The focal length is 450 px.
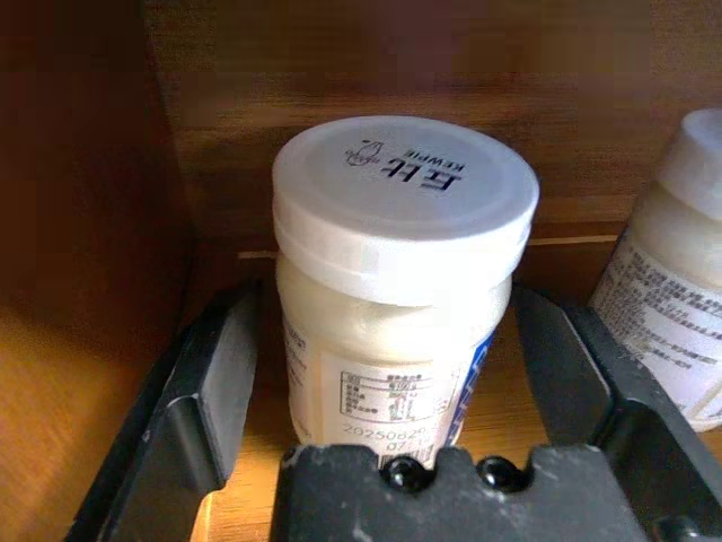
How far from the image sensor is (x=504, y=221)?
7.6 centimetres

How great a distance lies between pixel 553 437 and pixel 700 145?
78 millimetres

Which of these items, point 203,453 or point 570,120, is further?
point 570,120

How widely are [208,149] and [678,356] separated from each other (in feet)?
0.607

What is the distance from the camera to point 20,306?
81 mm

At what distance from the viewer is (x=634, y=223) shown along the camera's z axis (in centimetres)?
12.5

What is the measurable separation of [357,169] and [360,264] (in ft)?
0.075

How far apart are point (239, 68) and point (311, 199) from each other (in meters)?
0.119

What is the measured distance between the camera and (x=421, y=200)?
80mm

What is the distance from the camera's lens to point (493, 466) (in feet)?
0.201

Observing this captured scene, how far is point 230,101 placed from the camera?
0.178 meters

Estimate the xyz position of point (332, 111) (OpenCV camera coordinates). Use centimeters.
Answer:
(-1.2, -6.8, 18.5)

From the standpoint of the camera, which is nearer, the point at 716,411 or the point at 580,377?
the point at 580,377

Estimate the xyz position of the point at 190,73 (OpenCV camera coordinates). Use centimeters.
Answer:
(-6.6, -7.7, 17.0)

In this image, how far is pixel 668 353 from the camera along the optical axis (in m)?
0.121

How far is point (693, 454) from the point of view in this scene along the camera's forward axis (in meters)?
0.062

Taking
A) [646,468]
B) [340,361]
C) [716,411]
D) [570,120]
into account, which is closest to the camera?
[646,468]

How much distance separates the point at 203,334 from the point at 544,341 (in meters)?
0.068

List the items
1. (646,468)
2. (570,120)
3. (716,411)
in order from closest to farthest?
(646,468), (716,411), (570,120)

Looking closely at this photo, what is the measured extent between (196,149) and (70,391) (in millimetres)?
122

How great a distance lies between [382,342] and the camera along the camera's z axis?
0.280 feet

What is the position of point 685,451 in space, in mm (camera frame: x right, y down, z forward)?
(46, 25, 62)
